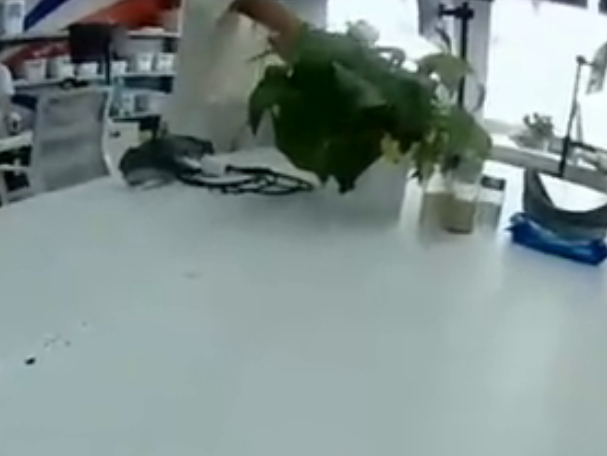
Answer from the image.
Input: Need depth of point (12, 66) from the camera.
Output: 171.9 inches
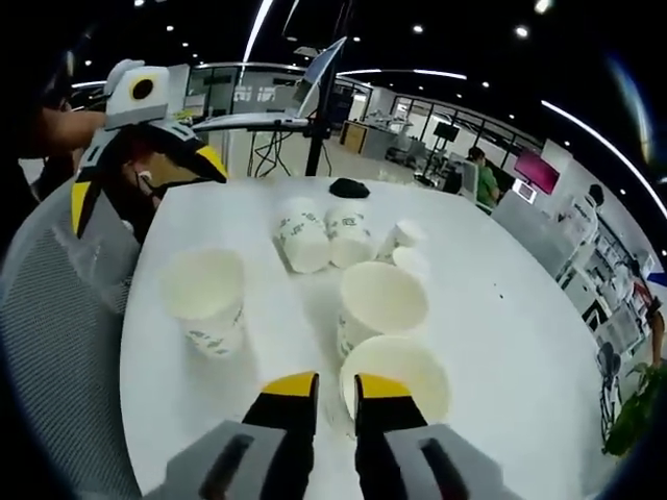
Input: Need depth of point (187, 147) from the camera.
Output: 6.4 inches
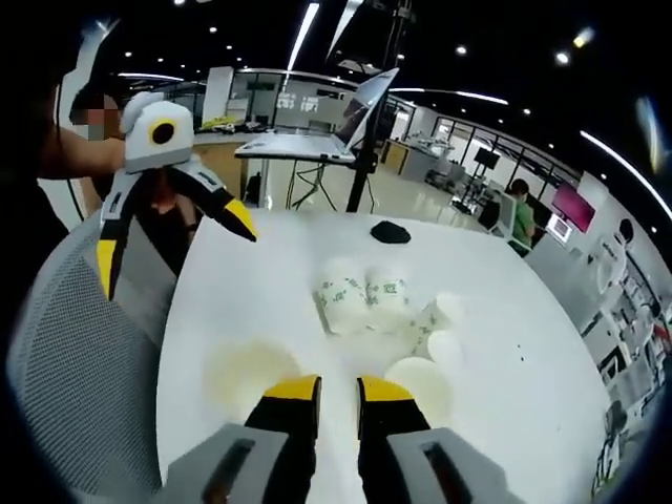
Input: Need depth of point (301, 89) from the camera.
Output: 168.3 inches
